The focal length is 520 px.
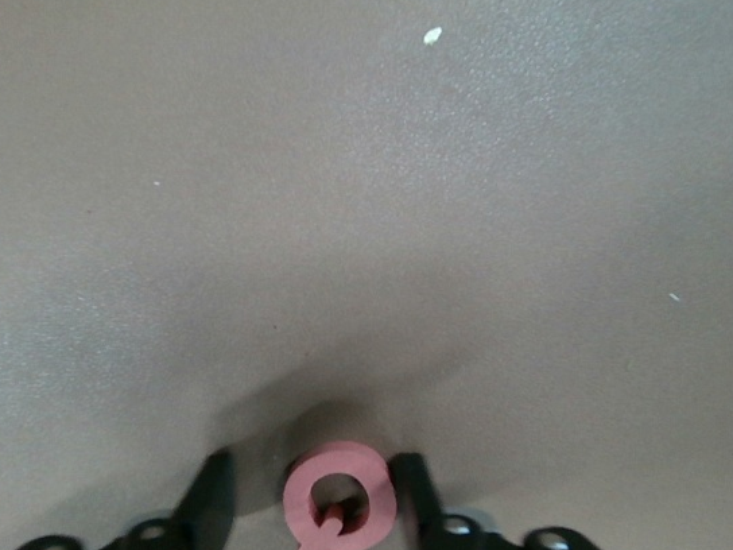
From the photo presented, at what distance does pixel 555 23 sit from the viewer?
0.460ft

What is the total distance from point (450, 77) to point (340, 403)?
0.313 ft

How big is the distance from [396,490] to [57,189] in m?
0.128

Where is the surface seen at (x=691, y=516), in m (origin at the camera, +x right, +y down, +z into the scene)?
(0.097, 0.072, 0.155)

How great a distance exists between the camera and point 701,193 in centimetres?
14.5

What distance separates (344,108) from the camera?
0.142m

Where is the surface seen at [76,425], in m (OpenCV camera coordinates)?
(-0.086, 0.045, 0.150)

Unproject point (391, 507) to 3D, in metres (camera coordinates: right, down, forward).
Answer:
(0.007, 0.067, 0.147)

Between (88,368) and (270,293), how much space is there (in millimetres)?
58

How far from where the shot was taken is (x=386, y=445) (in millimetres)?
151

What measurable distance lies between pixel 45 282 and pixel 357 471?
104 mm

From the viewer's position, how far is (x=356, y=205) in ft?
0.473

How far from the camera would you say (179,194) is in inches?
5.64

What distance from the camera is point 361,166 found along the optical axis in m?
0.143

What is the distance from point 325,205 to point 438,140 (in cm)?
3.5

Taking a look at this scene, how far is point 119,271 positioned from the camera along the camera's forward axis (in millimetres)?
145

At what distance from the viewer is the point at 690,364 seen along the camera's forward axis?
0.493 ft

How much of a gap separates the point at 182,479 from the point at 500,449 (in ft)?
0.310
